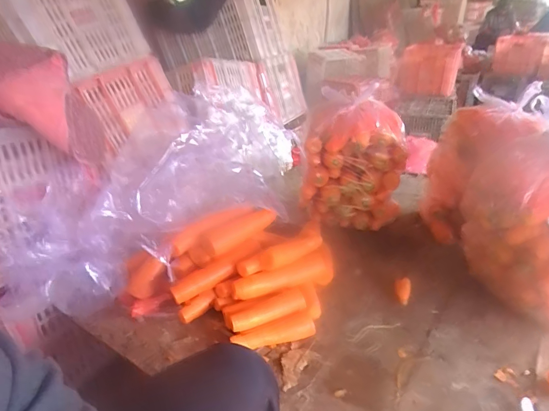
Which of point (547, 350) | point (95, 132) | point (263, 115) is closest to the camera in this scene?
point (547, 350)

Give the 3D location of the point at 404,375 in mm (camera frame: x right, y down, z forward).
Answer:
(202, 266, 598)

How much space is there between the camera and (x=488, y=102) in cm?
86.8

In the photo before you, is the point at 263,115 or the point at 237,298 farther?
the point at 263,115

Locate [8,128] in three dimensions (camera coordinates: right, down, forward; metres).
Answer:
(-0.469, -0.137, 0.678)

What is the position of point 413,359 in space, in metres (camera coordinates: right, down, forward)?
(0.227, 0.251, 0.628)

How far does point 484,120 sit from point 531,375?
504mm

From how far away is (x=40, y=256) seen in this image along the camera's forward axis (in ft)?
2.472

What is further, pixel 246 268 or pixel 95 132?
pixel 95 132

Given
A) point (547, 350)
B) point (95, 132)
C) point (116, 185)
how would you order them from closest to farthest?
point (547, 350), point (116, 185), point (95, 132)

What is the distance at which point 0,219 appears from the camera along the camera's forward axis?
0.720 meters

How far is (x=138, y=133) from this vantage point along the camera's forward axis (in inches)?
34.52

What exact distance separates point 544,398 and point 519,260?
0.660 ft

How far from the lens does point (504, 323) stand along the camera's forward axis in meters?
0.683

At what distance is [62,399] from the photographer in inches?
12.08

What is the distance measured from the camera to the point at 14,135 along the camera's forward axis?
0.692 metres

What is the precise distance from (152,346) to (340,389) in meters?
0.334

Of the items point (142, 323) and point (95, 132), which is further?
point (95, 132)

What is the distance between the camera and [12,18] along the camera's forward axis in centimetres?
82.1

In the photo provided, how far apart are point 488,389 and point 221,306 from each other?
451 millimetres

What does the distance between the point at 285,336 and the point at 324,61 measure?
7.509 ft

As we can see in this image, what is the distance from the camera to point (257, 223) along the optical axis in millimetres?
788

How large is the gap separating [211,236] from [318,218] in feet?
1.174
